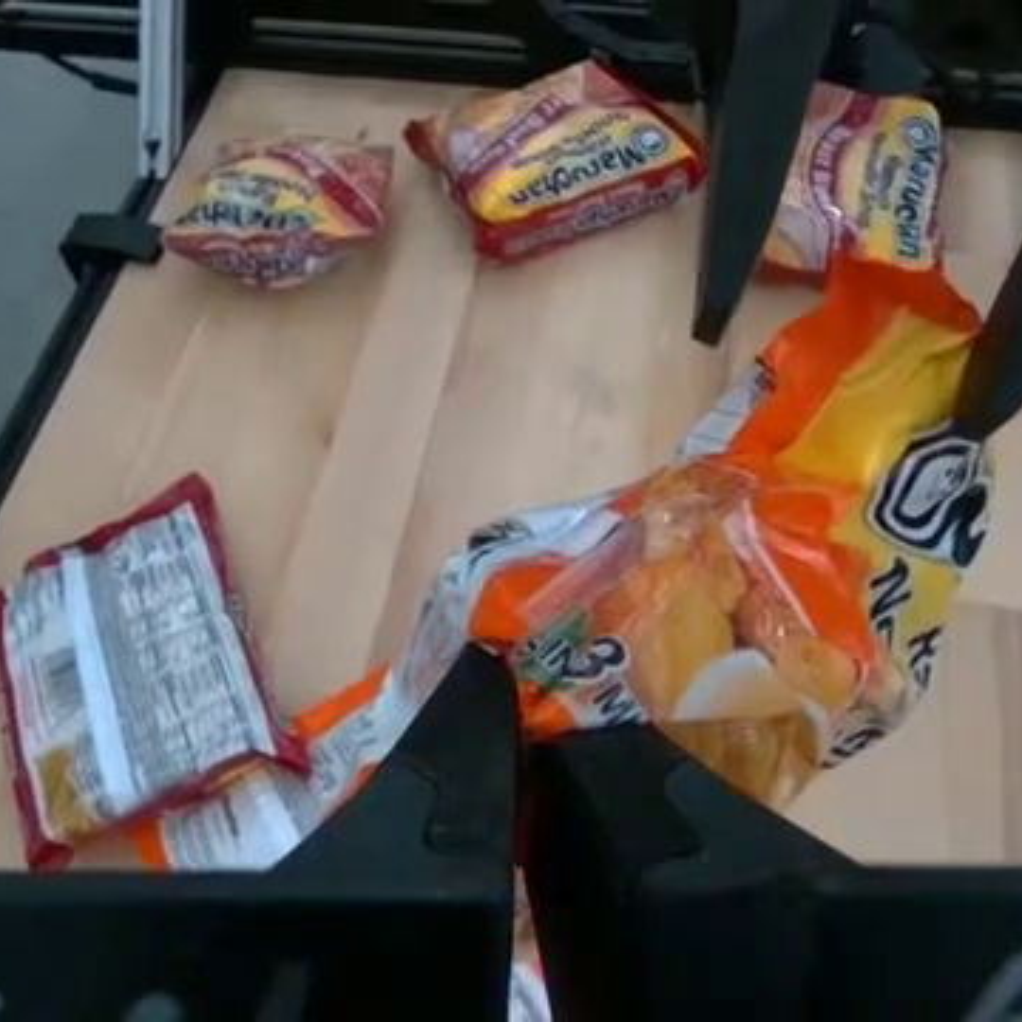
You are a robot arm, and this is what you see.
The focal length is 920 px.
**Question:** For this image, determine the depth of the packet at x=288, y=202.
**Answer:** 46.7 centimeters

**Question:** Grasp planning: width of the packet at x=288, y=202?
**Answer:** 9.7 centimeters

